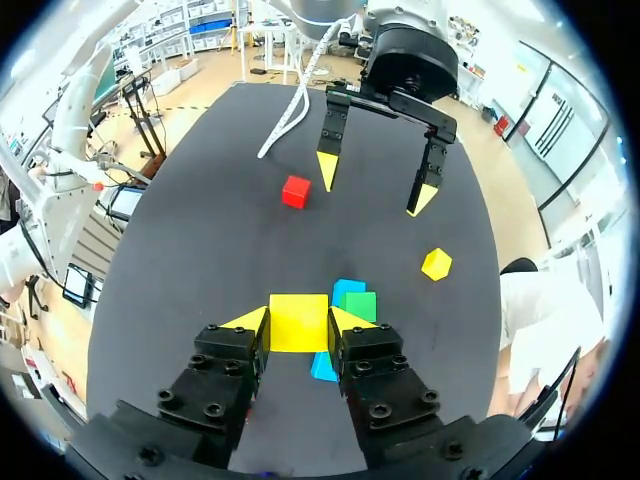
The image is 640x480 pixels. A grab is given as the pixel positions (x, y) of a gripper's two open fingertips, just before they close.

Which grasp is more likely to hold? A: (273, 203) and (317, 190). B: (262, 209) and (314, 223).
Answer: A

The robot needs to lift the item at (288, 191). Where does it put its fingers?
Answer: [[278, 190], [314, 201]]

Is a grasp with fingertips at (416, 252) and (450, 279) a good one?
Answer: Yes

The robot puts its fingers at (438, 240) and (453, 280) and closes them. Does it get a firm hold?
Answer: No

